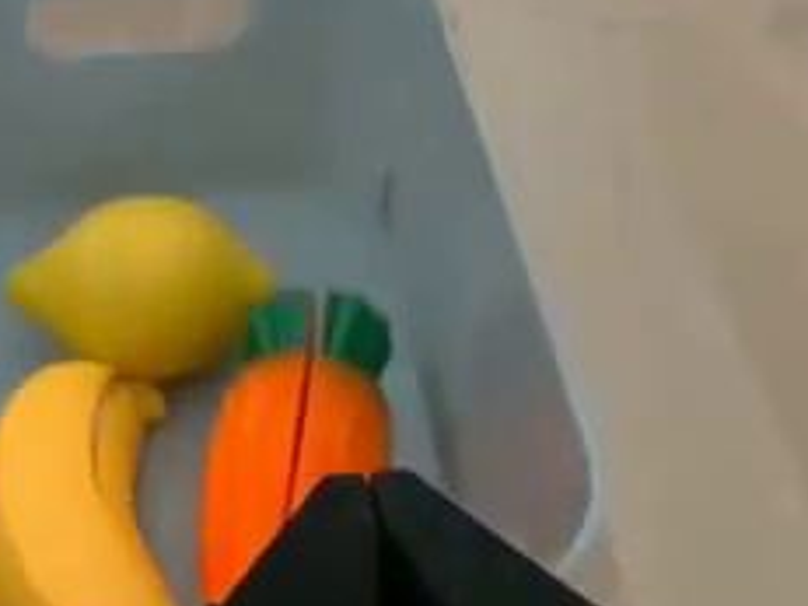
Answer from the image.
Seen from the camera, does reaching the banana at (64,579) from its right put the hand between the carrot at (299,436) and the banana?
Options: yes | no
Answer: yes
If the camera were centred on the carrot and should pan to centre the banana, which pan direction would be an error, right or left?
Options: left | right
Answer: right
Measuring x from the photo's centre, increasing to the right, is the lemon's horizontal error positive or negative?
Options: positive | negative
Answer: negative
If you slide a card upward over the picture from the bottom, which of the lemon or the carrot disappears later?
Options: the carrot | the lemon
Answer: the lemon
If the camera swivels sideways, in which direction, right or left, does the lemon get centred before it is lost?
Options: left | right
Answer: left
